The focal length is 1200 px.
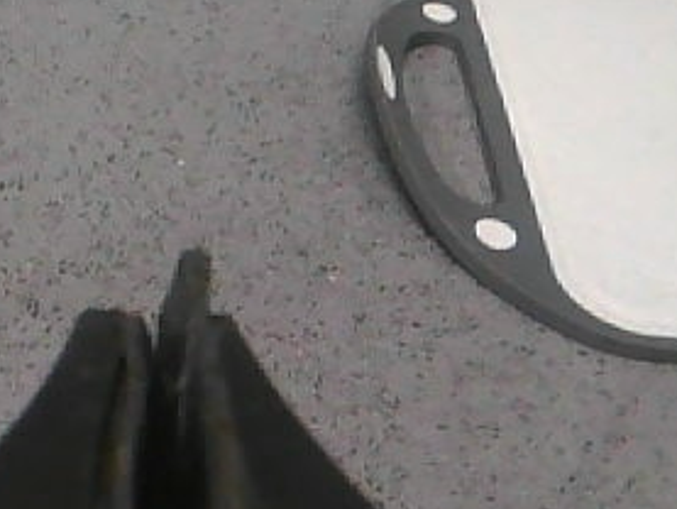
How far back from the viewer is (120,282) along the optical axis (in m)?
0.407

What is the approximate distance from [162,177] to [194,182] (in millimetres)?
12

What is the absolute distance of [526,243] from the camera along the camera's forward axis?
1.473ft

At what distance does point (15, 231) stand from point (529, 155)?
0.204 m

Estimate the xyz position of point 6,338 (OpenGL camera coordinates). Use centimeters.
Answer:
(-10.7, -2.8, -38.1)

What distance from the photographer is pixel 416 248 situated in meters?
0.446

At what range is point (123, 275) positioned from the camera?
16.14 inches

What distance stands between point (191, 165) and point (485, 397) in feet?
0.460

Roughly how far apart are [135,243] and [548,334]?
14.5 centimetres

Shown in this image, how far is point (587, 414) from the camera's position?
40.5cm

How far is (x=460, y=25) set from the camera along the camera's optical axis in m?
0.549

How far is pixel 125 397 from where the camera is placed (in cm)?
10.5

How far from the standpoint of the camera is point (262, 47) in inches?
20.54

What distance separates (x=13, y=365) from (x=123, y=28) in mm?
195

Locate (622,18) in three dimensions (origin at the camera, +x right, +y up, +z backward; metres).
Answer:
(0.130, 0.110, -0.573)

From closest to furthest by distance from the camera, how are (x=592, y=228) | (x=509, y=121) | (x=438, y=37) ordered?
(x=592, y=228)
(x=509, y=121)
(x=438, y=37)

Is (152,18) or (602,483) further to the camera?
(152,18)

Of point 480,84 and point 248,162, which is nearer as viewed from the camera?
point 248,162

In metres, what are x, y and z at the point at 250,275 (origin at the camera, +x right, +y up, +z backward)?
(-0.031, -0.007, -0.421)

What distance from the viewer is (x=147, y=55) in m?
0.503

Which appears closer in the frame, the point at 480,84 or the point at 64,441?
the point at 64,441

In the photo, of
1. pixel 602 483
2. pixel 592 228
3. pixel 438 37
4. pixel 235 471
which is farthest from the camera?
pixel 438 37

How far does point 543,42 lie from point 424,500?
25.4 cm
